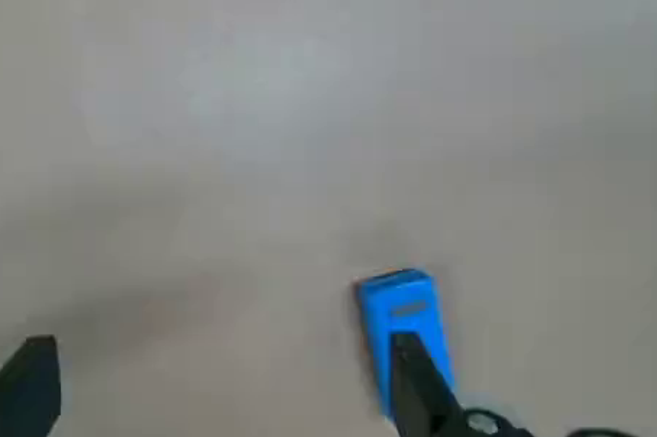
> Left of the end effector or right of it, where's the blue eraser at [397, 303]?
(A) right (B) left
(A) right
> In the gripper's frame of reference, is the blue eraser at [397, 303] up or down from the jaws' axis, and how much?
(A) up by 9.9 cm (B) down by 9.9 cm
(B) down by 9.9 cm
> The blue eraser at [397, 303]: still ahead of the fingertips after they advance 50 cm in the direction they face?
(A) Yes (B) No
(B) No
